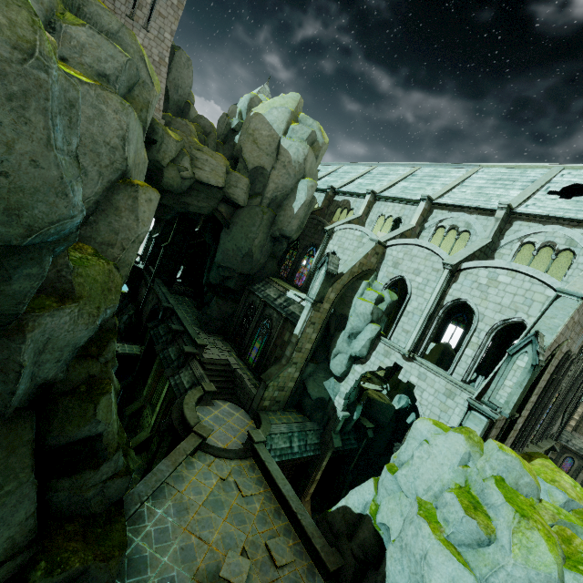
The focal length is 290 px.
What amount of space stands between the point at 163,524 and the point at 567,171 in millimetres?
33017

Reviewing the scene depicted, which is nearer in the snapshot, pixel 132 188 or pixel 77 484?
pixel 77 484

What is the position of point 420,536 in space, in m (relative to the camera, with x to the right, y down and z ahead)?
(4.33, 8.24, 9.78)

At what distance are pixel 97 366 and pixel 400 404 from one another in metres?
29.9

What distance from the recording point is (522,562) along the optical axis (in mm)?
8344

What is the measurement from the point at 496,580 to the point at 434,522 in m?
1.92

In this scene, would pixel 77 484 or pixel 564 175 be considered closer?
pixel 77 484

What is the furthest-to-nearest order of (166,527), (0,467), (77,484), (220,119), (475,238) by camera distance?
(220,119) → (475,238) → (166,527) → (77,484) → (0,467)

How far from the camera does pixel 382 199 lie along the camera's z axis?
28.0 m

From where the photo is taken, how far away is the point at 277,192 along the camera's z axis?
2592cm

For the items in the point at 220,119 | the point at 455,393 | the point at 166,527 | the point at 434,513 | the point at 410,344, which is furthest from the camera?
the point at 220,119

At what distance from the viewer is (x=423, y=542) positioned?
31.4 ft

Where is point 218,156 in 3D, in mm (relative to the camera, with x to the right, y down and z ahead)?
(-5868, -10826, 23328)

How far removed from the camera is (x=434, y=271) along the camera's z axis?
19.5m

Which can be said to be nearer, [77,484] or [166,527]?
[77,484]

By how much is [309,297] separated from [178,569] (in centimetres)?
1498

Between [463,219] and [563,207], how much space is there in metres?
5.59

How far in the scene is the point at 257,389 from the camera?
22.3 meters

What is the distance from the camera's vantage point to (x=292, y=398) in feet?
75.7

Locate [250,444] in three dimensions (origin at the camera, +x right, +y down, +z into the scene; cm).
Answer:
(-247, 930, 1777)

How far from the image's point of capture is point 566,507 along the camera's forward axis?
35.8 feet

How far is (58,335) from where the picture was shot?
8227mm

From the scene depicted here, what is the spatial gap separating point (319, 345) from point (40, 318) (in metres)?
18.0
